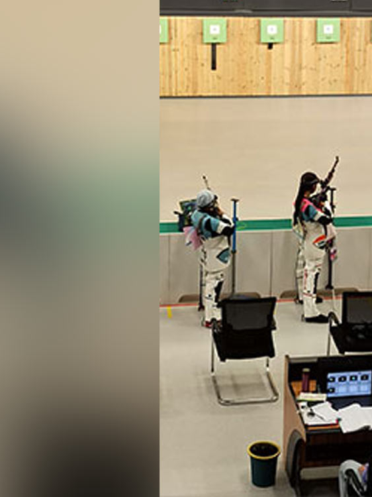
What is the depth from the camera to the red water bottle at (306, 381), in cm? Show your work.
Opposite edges: (305, 367), (304, 392)
Real size across the line of sight ≈ 18.7 cm
Apparent size = √((305 − 304)² + (392 − 367)²) = 25 px
Focal length ≈ 980 px
Depth = focal length × real size ÷ apparent size = 980 × 18.7 ÷ 25 = 733.0 cm
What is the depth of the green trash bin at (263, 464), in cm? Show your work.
Opposite edges: (263, 440), (263, 488)
Real size across the line of sight ≈ 35.4 cm
Apparent size = 488 − 440 = 48 px
Depth = focal length × real size ÷ apparent size = 980 × 35.4 ÷ 48 = 722.8 cm
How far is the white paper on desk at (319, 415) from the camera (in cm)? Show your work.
Opposite edges: (302, 418), (337, 411)
Real size across the line of sight ≈ 24.9 cm
Apparent size = √((337 − 302)² + (418 − 411)²) = 36 px
Depth = focal length × real size ÷ apparent size = 980 × 24.9 ÷ 36 = 677.8 cm
